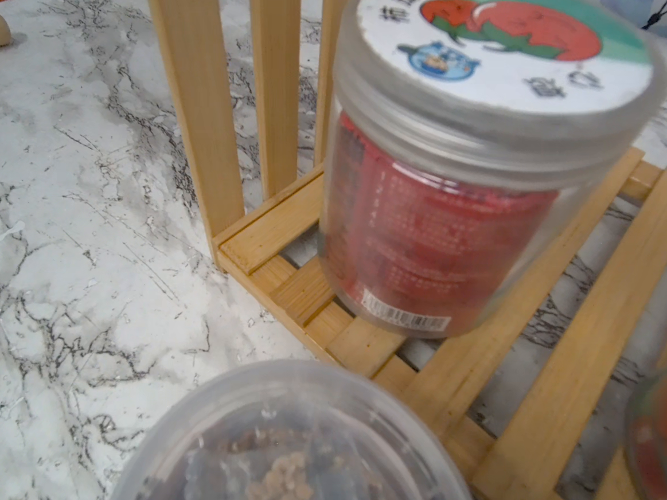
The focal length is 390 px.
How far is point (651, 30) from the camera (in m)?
0.352
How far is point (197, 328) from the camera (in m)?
0.174
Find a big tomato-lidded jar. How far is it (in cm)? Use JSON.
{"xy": [502, 87], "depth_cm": 8.6}
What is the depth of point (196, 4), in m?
0.108
